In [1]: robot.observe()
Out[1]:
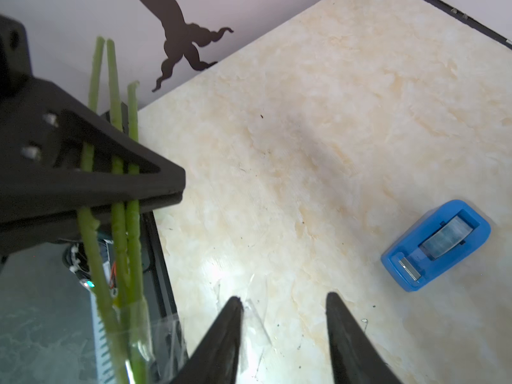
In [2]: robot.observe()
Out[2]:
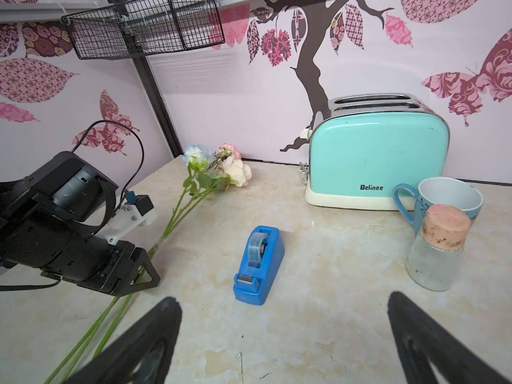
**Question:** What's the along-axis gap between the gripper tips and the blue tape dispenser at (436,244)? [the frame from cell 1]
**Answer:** 0.134 metres

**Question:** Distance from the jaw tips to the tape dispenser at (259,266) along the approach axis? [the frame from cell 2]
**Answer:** 0.203 metres

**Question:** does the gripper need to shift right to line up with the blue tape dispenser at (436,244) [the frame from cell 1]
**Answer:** yes

